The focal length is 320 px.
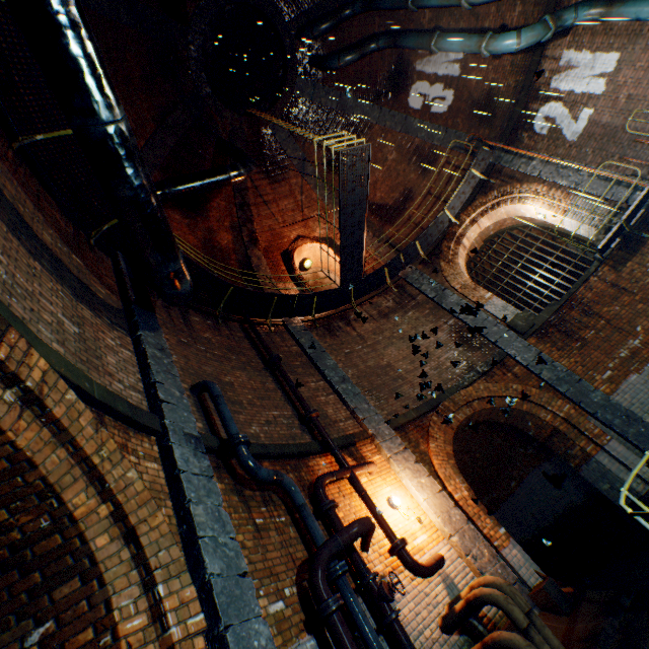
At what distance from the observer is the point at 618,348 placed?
9133 mm

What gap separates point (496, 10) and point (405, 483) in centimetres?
1486

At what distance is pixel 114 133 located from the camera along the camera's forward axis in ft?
12.6

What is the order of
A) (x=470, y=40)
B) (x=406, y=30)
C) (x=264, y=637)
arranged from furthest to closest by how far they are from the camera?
(x=406, y=30), (x=470, y=40), (x=264, y=637)

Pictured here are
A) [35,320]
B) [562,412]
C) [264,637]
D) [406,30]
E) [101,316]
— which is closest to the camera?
[264,637]

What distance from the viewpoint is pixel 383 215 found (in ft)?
48.9

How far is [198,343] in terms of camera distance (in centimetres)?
769

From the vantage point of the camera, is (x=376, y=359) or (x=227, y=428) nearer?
(x=227, y=428)

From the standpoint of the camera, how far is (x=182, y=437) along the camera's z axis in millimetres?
4227

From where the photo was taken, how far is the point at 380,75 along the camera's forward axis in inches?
536

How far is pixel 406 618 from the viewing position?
16.3 ft

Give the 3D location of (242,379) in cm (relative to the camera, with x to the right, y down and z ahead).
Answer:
(-194, 132, 772)

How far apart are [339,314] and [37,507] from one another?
1072cm

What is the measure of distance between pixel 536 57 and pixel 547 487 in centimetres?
1406

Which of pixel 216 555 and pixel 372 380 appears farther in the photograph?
pixel 372 380

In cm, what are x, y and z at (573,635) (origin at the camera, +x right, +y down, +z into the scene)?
(384, 479, 500)

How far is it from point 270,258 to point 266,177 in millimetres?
3950

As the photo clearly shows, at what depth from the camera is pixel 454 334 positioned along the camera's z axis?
1128cm

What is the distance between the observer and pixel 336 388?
918 centimetres

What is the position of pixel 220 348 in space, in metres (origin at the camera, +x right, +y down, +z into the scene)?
(-2.65, 0.61, 8.28)

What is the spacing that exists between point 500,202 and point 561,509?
35.6 feet

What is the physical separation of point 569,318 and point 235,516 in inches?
424

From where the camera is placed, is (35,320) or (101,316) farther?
(101,316)
